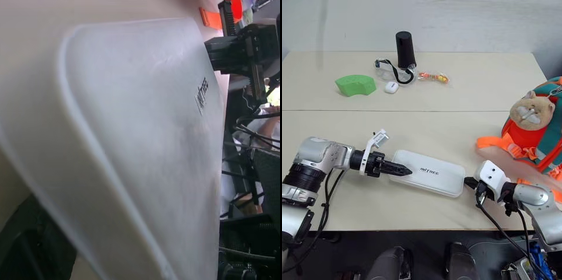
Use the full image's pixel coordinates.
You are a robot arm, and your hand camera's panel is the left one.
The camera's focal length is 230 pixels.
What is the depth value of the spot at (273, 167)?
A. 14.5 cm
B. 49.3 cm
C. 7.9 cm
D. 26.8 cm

C

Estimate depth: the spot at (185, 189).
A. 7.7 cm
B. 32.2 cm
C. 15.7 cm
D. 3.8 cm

A

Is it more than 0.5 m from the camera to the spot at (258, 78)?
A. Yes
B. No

B

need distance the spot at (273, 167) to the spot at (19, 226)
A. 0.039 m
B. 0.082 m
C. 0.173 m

B

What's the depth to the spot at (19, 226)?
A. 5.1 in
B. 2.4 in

B

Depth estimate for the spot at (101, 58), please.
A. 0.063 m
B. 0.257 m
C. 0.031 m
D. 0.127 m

A

